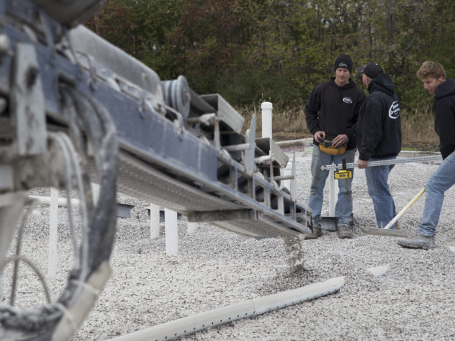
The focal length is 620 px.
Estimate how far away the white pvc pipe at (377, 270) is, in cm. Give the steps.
Opposite edges: (366, 272), (389, 267)
True size ≈ 19.7 cm
Size in pixels = sqrt((389 - 366)^2 + (272 - 267)^2) = 24 px
Depth = focal length * true size / size in pixels = 620 * 19.7 / 24 = 508.9 cm
